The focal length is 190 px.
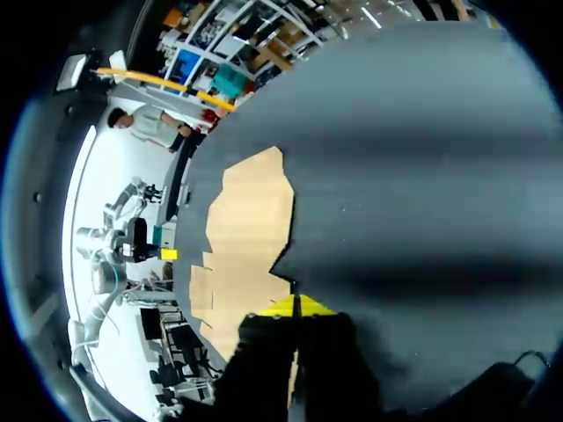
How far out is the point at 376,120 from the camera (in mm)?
160

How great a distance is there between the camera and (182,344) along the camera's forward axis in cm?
183.0

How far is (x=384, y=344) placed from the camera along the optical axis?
0.123m

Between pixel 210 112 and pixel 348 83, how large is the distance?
12.083 feet

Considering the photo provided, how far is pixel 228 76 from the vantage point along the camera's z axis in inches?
69.25

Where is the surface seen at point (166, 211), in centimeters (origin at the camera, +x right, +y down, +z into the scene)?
(-95.1, -10.5, 113.2)

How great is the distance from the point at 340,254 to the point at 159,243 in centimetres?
291.3

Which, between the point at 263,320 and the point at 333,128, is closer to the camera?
the point at 263,320

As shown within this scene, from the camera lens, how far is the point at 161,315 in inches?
54.66

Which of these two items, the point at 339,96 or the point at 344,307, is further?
the point at 339,96

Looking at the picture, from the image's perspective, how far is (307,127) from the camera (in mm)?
229

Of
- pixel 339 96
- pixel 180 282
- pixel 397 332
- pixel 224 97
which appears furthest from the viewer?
pixel 224 97

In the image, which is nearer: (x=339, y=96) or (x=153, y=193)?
(x=339, y=96)

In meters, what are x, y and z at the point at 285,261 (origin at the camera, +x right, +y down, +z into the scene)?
(-0.011, 0.044, 0.220)

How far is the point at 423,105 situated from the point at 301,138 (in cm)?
16.5

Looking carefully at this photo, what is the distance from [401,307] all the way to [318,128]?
0.728ft

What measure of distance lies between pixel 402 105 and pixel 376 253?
0.156m

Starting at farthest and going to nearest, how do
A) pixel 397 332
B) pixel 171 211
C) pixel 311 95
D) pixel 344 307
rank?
pixel 171 211, pixel 311 95, pixel 344 307, pixel 397 332

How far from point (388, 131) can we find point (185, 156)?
1.493 m

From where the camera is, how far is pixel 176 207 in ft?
3.875

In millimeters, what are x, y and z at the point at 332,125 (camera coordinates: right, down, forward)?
(47, -123, 199)

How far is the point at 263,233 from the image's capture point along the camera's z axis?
25.2 centimetres

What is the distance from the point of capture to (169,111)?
7.200 ft
